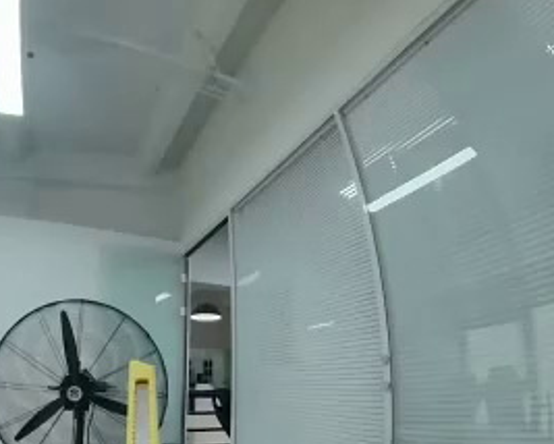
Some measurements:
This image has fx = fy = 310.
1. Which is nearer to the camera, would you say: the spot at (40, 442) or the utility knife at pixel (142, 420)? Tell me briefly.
The utility knife at pixel (142, 420) is closer to the camera.
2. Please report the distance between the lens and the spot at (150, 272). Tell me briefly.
Depth: 281 cm.
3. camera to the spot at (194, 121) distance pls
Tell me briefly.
Somewhere near 315 cm.
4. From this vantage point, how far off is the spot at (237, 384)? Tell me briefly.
Roughly 192 cm.
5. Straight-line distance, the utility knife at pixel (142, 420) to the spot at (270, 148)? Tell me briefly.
About 221 cm, straight-line.
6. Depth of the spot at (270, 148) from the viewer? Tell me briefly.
Roughly 224 cm from the viewpoint.
